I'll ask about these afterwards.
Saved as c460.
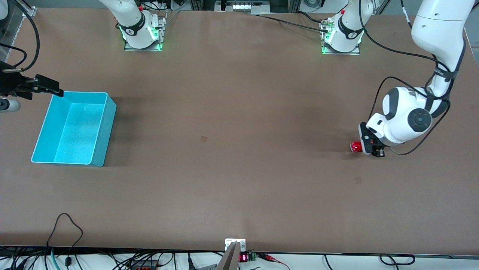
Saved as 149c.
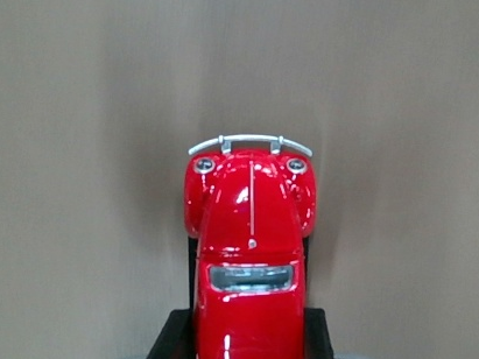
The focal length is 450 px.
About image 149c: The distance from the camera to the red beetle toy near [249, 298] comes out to 14 centimetres.
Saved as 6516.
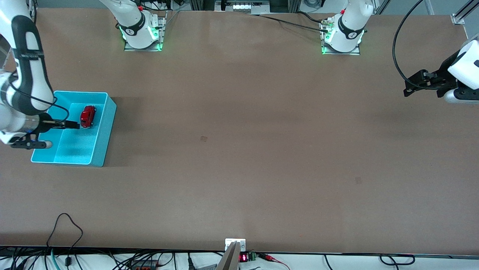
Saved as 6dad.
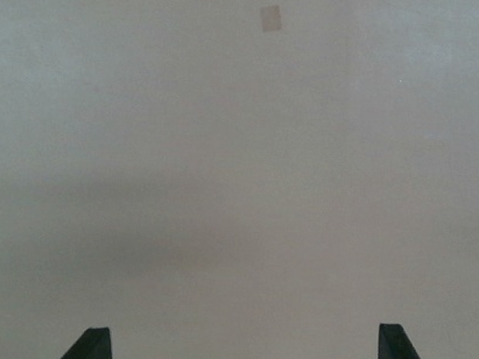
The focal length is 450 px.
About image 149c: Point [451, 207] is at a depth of 17 centimetres.
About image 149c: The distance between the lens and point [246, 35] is 16 centimetres.
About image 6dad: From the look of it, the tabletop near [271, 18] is 54 centimetres from the camera.
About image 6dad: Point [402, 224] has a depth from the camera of 58 centimetres.
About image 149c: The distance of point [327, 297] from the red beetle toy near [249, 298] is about 5 centimetres.
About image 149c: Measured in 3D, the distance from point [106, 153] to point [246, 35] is 7 centimetres.
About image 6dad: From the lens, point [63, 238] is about 62 centimetres away.
